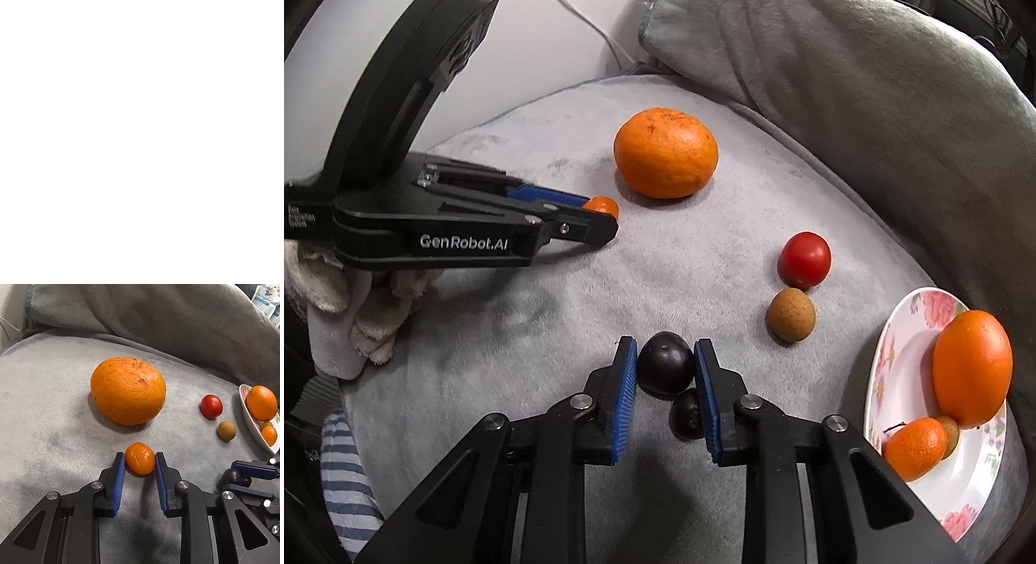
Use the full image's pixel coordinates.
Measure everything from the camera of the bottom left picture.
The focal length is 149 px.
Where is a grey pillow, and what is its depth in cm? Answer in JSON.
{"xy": [167, 306], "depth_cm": 18.8}
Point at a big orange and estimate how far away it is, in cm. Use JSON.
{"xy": [128, 391], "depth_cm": 11.3}
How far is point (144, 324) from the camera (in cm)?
22.4
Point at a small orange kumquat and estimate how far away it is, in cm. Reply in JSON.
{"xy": [140, 462], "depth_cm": 11.2}
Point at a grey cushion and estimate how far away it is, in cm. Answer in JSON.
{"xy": [21, 427], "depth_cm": 10.7}
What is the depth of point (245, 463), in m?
0.123
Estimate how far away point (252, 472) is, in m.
0.115
